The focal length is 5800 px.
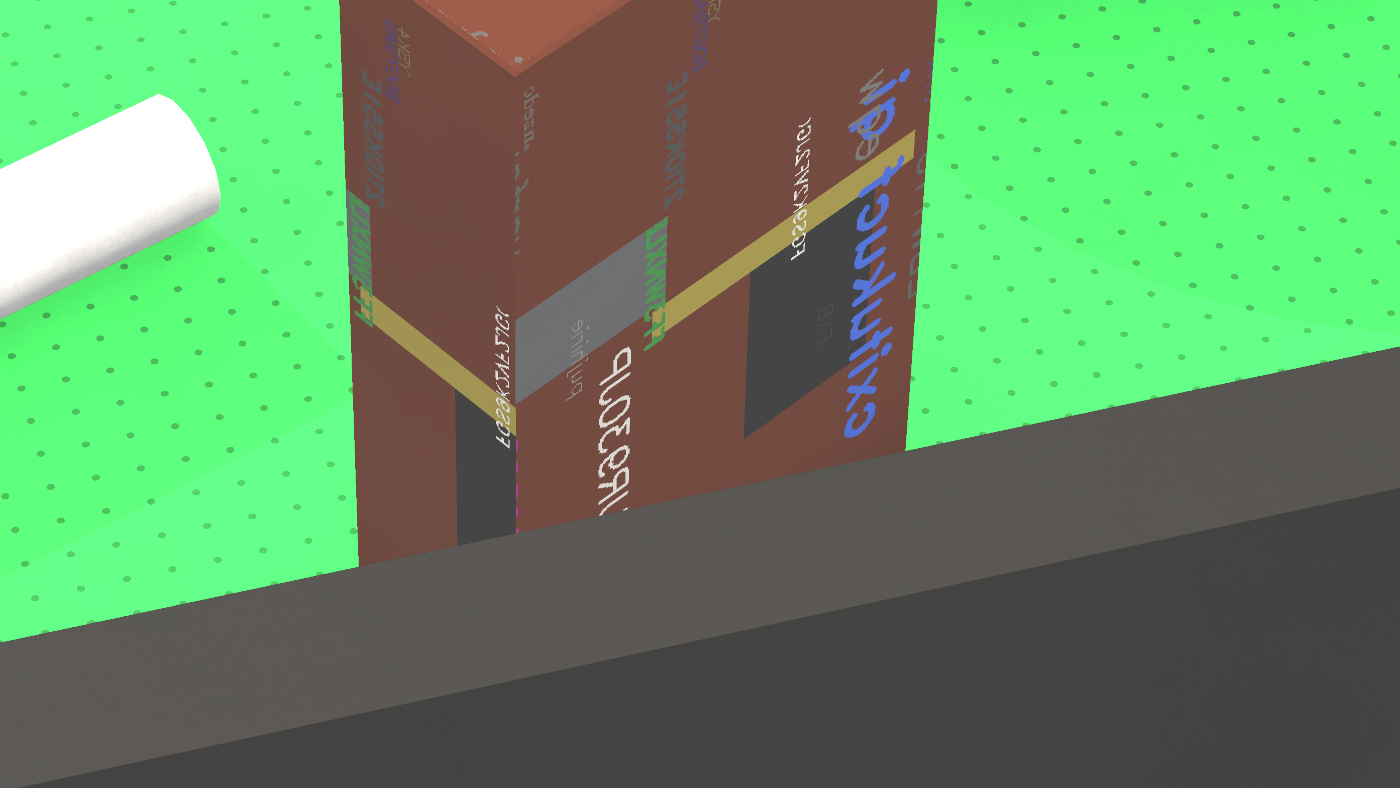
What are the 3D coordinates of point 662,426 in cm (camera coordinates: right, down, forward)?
(-0.6, 0.5, 96.1)

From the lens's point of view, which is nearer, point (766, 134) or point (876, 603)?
point (876, 603)

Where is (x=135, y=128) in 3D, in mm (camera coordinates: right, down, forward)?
(-103, -49, 1061)

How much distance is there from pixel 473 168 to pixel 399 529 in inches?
4.06

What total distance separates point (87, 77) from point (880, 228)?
198 mm

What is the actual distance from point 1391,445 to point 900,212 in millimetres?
337

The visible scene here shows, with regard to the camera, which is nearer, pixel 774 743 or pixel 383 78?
pixel 774 743

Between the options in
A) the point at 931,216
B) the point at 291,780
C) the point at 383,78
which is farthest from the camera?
the point at 931,216

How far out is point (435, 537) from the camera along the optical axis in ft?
3.176

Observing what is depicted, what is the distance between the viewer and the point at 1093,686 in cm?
65.3

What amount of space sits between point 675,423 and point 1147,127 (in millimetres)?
174

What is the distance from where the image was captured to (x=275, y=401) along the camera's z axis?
3.447ft

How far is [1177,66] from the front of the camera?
111.4 cm

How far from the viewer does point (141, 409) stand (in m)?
1.049

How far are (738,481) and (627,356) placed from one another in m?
0.059

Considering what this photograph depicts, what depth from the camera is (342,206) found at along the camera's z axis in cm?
108.4

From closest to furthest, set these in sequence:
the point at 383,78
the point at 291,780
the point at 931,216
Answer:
1. the point at 291,780
2. the point at 383,78
3. the point at 931,216

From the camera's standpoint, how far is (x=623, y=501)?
0.966 meters

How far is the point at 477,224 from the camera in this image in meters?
0.901

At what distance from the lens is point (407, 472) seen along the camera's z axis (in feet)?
3.160

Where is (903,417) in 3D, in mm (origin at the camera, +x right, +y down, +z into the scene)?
(36, 4, 1022)

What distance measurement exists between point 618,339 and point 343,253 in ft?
0.498

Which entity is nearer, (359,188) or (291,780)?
(291,780)
